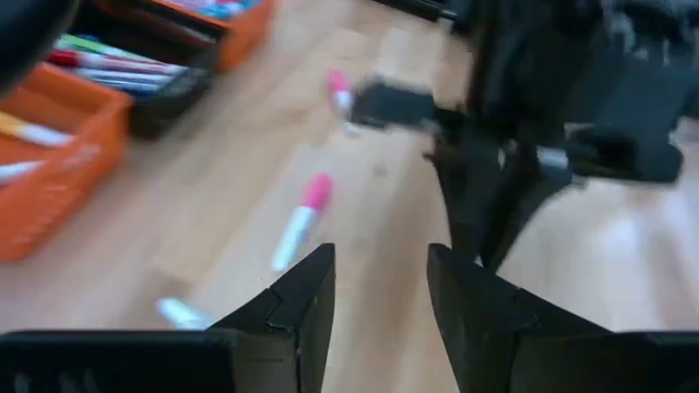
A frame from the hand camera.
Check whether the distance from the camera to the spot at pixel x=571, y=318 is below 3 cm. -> no
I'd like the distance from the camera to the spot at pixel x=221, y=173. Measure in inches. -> 10.5 in
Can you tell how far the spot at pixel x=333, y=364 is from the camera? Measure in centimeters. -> 20.0 cm
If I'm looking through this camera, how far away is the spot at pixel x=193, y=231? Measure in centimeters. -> 23.3 cm
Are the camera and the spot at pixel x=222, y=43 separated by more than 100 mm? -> yes
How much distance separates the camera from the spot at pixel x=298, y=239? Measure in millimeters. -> 237 mm
